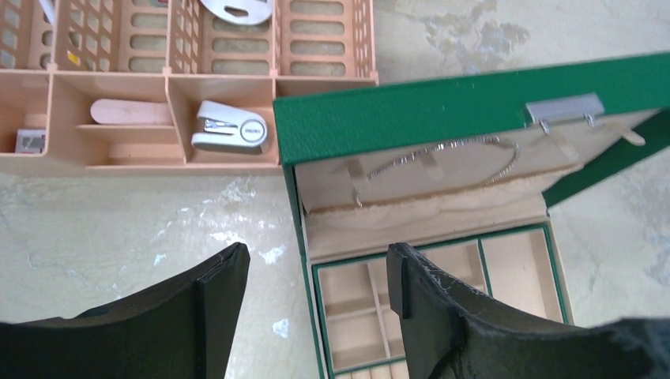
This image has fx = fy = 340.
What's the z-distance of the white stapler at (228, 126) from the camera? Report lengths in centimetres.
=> 29.2
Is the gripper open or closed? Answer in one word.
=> Open
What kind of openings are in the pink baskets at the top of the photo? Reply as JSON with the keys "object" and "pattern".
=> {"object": "pink baskets", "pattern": "rows of rounded slots"}
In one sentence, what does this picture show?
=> A gripper's two black fingers reach toward an open green box with a compartmented interior, beside a pink organizer tray holding small items on a mottled grey surface.
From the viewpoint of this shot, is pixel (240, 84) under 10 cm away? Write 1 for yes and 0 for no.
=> 0
